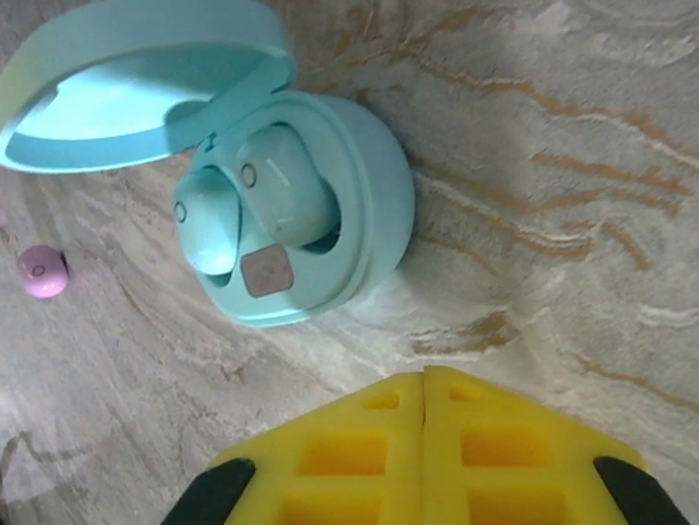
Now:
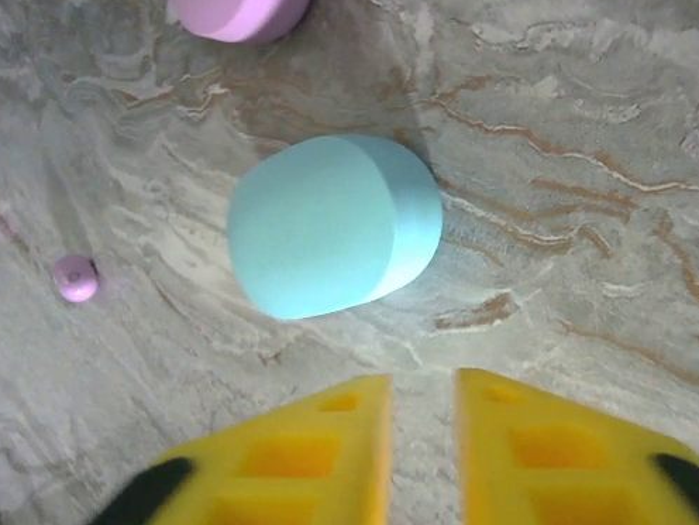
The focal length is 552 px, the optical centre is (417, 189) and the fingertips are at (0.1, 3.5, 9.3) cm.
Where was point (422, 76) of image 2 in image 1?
[387, 17]
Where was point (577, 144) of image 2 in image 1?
[598, 101]
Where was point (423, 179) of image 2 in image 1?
[390, 154]
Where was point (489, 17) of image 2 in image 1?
out of view
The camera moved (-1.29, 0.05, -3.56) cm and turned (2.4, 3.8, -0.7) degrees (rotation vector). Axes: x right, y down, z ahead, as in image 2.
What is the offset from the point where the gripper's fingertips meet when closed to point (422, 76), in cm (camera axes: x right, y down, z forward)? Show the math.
In image 1: (387, 17)
Lens distortion: small
Corrected for the turn = (387, 17) rotated by (-2.4, -3.8, 0.7) degrees = (353, 41)
Parallax in x = 353 - 422 = -69 px
Pixels from centre = 353 - 417 = -64 px
Depth = (focal length * move right - pixels from centre * move ahead) / parallax = (552 * (-1.29) - (-64) * (-3.56)) / (-69) = (-712.08 - 227.84) / (-69) = -939.92 / (-69) = 13.6 cm
Right of the camera = (x - centre x) * depth / focal length = (422 - 417) * 13.6 / 552 = 0.1 cm
Down from the camera = (y - centre y) * depth / focal length = (76 - 189) * 13.6 / 552 = -2.8 cm
Offset = (right, down, depth) - fingertips = (0.1, -2.8, 13.6) - (0.1, 3.5, 9.3) = (0.0, -6.3, 4.3) cm
Between the fingers? no
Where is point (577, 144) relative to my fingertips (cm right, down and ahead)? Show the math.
In image 1: (598, 101)
Lens distortion: small
Corrected for the turn = (598, 101) rotated by (-2.4, -3.8, 0.7) degrees = (558, 128)
Parallax in x = 558 - 577 = -19 px
Pixels from centre = 558 - 417 = 141 px
Depth = (focal length * move right - pixels from centre * move ahead) / parallax = (552 * (-1.29) - 141 * (-3.56)) / (-19) = (-712.08 - (-501.96)) / (-19) = -210.12 / (-19) = 11.1 cm
Right of the camera = (x - centre x) * depth / focal length = (577 - 417) * 11.1 / 552 = 3.2 cm
Down from the camera = (y - centre y) * depth / focal length = (144 - 189) * 11.1 / 552 = -0.9 cm
Offset = (right, down, depth) - fingertips = (3.2, -0.9, 11.1) - (0.1, 3.5, 9.3) = (3.1, -4.4, 1.8) cm
Between the fingers? no
